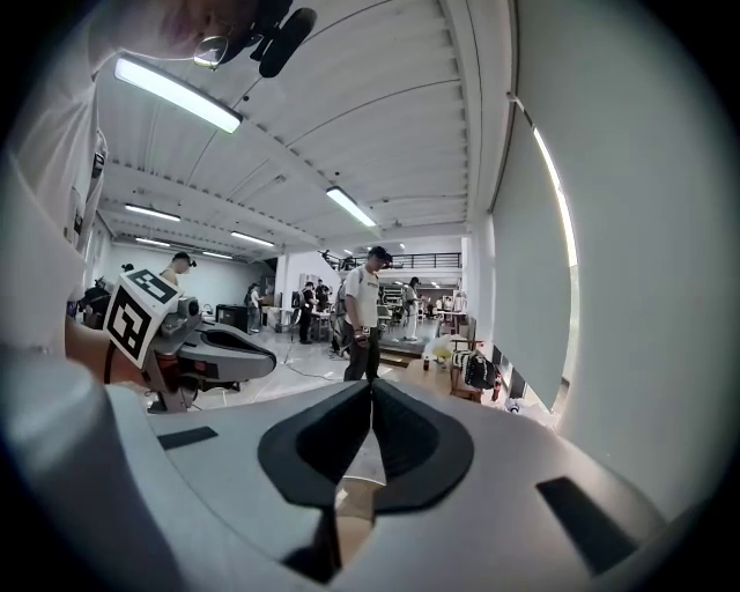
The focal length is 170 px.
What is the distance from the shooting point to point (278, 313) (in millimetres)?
4837

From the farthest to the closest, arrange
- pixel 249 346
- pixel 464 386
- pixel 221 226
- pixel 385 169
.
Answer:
pixel 221 226, pixel 385 169, pixel 464 386, pixel 249 346

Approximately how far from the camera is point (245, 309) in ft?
6.484

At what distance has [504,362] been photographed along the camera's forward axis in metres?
1.884

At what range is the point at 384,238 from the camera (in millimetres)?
3980

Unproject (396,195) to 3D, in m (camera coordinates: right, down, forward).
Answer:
(0.366, -1.555, 2.587)

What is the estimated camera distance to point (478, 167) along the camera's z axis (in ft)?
4.938

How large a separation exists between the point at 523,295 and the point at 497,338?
87.6 centimetres

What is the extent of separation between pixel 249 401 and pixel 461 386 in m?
2.272

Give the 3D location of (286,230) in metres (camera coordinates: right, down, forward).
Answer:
(-2.125, -1.514, 3.877)

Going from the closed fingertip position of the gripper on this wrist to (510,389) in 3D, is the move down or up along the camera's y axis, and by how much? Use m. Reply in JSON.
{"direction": "down", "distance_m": 0.799}

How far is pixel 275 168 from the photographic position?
187.3 cm

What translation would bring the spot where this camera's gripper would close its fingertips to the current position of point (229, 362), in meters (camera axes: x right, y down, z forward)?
(-0.137, 0.017, 0.032)

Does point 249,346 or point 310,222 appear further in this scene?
point 310,222

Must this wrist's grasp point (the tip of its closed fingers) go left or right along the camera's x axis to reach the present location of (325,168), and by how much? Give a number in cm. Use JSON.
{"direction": "left", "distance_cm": 61.9}

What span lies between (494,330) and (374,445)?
1919 millimetres

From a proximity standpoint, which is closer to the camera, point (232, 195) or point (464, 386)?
point (464, 386)

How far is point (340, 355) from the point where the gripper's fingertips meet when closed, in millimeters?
3585

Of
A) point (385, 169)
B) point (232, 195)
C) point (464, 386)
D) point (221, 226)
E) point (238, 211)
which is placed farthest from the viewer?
point (221, 226)

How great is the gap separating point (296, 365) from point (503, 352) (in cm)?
303.8

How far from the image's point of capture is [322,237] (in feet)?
15.395

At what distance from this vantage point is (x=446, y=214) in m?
3.028

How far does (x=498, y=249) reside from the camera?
73.72 inches

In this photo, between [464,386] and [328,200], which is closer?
[464,386]

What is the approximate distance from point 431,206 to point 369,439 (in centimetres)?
337.5

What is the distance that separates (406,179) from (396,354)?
10.429ft

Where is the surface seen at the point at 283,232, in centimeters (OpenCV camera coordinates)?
(-234.0, -156.3, 415.5)
